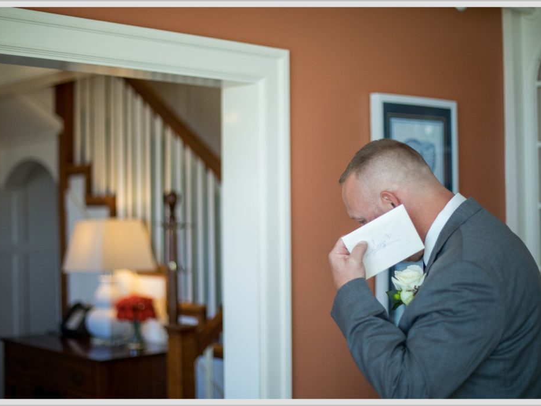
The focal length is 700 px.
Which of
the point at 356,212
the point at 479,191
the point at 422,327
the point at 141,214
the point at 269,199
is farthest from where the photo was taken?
the point at 141,214

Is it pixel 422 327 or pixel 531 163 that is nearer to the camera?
pixel 422 327

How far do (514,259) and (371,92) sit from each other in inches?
56.8

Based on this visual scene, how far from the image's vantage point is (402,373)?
1693 millimetres

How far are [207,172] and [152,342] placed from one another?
1.15 m

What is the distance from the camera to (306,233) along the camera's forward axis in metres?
2.90

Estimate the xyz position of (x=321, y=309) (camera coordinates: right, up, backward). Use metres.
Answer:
(0.21, -0.44, -2.93)

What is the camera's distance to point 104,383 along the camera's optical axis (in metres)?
3.98

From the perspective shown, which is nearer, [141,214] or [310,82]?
[310,82]

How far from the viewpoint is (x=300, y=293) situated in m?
2.88

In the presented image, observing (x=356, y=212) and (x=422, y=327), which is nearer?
(x=422, y=327)

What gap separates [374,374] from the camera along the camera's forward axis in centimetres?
173

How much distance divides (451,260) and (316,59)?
4.65 ft

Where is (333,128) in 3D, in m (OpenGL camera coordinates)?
(0.27, 0.32, -2.98)

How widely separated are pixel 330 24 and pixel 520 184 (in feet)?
4.25

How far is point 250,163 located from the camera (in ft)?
9.24

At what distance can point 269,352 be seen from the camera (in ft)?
9.12

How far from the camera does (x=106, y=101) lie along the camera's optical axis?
5221mm

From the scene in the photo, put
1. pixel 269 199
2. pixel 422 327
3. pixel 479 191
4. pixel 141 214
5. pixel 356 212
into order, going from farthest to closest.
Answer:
pixel 141 214 > pixel 479 191 > pixel 269 199 > pixel 356 212 > pixel 422 327

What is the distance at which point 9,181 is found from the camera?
20.2 feet

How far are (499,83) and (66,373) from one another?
9.65ft

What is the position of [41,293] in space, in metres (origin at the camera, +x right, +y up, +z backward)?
(-2.03, -0.80, -6.23)

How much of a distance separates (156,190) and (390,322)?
3220mm
